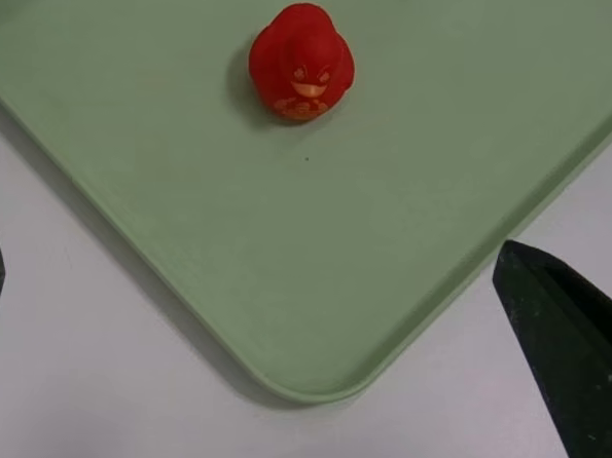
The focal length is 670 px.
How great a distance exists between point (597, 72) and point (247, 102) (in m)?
0.18

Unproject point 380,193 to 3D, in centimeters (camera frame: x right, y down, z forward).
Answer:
(3.1, -1.5, 30.6)

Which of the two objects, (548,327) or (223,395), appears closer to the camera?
(548,327)

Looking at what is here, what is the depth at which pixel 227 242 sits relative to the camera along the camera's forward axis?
11.04 inches

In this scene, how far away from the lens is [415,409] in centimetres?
27.4

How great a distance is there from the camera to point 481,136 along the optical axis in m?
0.33

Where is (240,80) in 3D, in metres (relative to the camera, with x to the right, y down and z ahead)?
(-0.031, -0.068, 0.312)

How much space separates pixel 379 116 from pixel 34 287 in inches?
6.83

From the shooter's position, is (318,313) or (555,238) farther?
(555,238)

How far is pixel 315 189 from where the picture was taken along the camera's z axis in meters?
0.30

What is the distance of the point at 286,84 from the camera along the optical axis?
28.7cm

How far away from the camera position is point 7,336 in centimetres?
24.6

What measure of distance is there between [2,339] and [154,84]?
0.435ft

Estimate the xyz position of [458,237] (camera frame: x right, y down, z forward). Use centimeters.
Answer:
(6.5, 0.4, 30.6)

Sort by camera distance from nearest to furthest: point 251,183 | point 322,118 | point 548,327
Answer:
1. point 548,327
2. point 251,183
3. point 322,118

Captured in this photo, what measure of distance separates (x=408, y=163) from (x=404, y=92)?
37 millimetres

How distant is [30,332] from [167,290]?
0.06 metres

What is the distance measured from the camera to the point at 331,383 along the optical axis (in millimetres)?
268

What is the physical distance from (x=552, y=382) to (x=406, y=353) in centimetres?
17.4

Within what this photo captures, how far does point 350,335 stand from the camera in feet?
0.91

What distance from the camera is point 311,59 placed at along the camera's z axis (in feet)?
0.92

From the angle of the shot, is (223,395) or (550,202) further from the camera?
(550,202)

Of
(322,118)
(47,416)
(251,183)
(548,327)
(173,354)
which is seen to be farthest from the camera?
(322,118)
